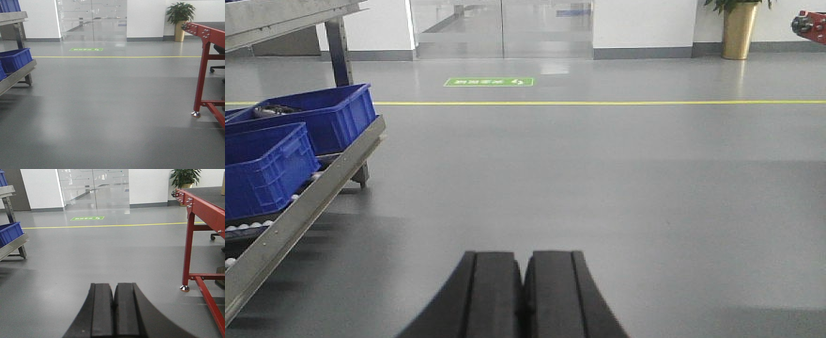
Measured from the camera, the red-framed table @ x=196, y=208 is 3.8 ft away.
The Euclidean distance from the red-framed table @ x=196, y=208 to the spot at x=216, y=300 measures 2.4 ft.
Measured point to point, the spot at x=114, y=246 and the spot at x=200, y=283 are 4.2 ft apart.
In this image, the depth of the spot at x=114, y=246 is roughly 7.9 ft.
distance from the spot at x=22, y=318 to the spot at x=124, y=273 is roughly 3.1 ft
